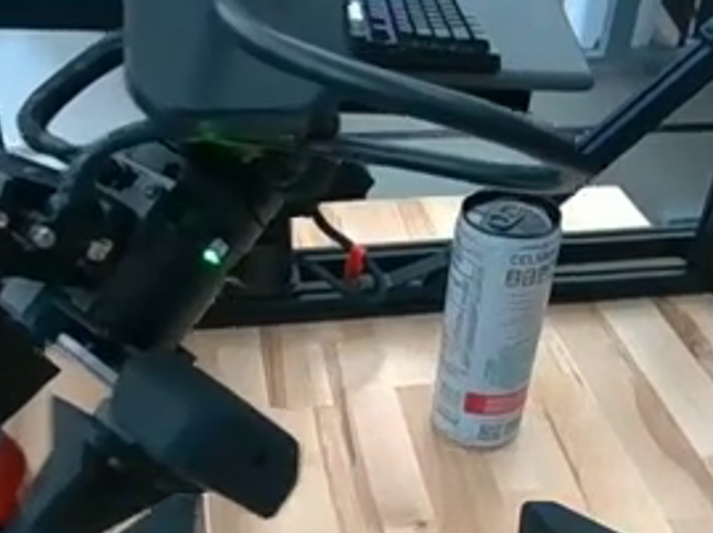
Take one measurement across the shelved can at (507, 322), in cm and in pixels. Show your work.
True span ≈ 5.5 cm
Edge pixels: (446, 310), (542, 330)
Span in pixels = sqrt((542 - 446)^2 + (330 - 310)^2) = 98 px
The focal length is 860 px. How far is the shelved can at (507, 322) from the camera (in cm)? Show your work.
Distance = focal length * true span / span in pixels = 860 * 5.5 / 98 = 48.3 cm
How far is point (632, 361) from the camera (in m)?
0.613
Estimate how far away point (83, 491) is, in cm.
27.5
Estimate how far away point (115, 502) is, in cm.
28.6
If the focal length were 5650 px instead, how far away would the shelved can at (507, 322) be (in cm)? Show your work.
Distance = focal length * true span / span in pixels = 5650 * 5.5 / 98 = 317.1 cm
